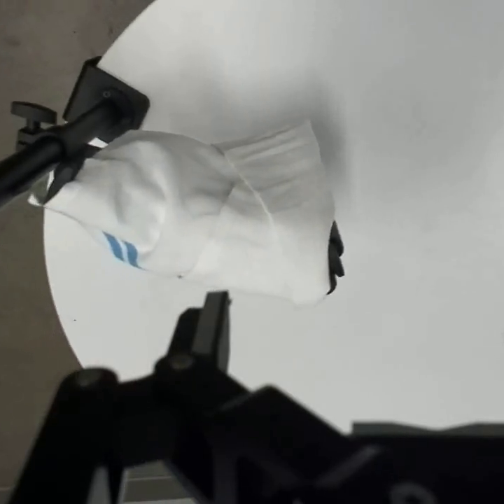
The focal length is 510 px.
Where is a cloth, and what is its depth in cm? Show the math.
Location: (214, 211)
Opposite edges: (81, 225), (333, 211)
Apparent span = sqrt((333 - 81)^2 + (225 - 211)^2) = 252 px
Actual span: about 20.5 cm
Depth = focal length * actual span / apparent span = 510 * 20.5 / 252 = 41.5 cm
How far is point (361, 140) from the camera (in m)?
0.624
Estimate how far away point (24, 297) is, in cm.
170.1
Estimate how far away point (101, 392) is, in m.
0.103
